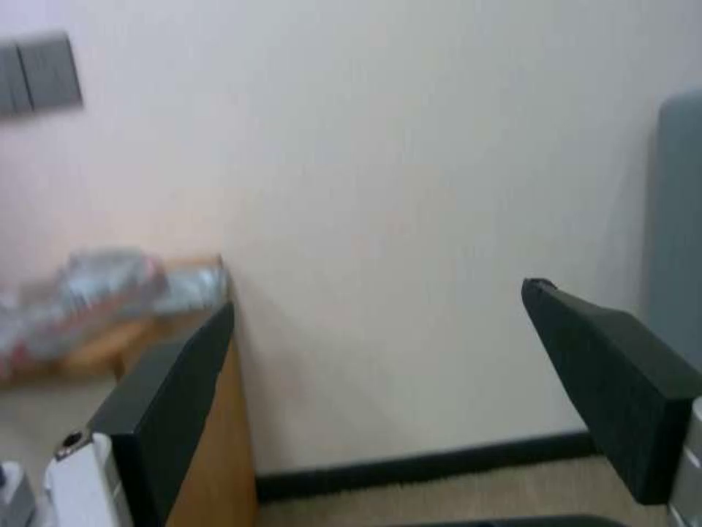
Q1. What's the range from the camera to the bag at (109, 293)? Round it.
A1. 43 cm

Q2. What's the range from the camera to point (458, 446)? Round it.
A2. 78 cm

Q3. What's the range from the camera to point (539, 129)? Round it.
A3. 65 cm

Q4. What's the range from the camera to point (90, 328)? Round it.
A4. 38 cm

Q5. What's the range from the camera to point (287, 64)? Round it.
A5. 62 cm

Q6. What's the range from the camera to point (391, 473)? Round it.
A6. 79 cm

